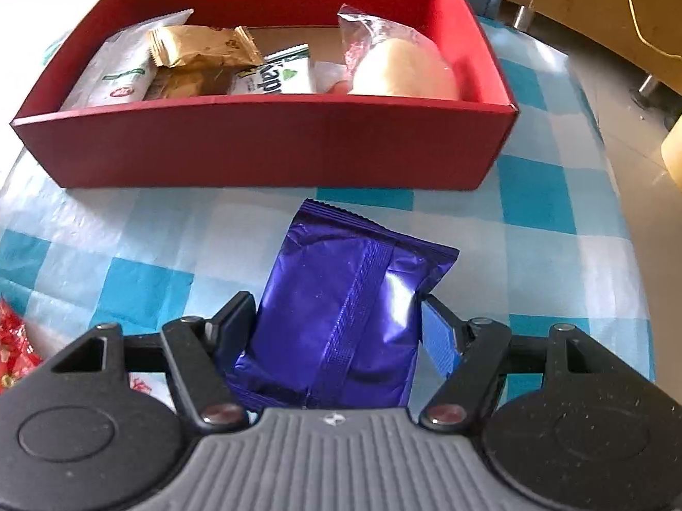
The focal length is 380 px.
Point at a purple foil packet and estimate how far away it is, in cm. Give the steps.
Pixel: (336, 334)
Opposite edges: (262, 297), (417, 351)
Apparent size = sqrt((417 - 262)^2 + (351 - 297)^2) = 164 px
True size: about 5.7 cm
Depth = focal length * true size / apparent size = 380 * 5.7 / 164 = 13.2 cm
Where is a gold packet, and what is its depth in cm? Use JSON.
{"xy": [191, 46], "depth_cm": 22.2}
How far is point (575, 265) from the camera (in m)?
0.20
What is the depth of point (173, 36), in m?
0.22
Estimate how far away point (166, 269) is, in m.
0.19
